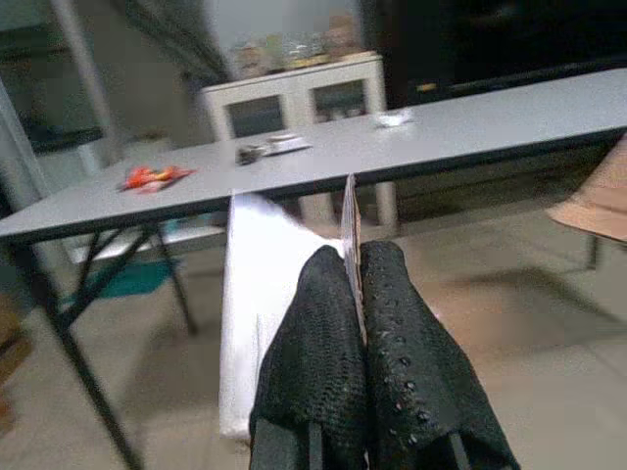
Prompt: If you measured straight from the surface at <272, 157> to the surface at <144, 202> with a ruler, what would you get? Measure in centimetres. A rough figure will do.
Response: 31

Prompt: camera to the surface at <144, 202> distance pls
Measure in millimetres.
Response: 792

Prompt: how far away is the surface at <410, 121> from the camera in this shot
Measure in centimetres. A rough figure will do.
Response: 105

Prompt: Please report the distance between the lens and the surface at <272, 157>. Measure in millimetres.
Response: 953

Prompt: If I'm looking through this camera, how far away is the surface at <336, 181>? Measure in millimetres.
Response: 708

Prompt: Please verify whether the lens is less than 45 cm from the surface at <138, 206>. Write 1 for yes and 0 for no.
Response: 0

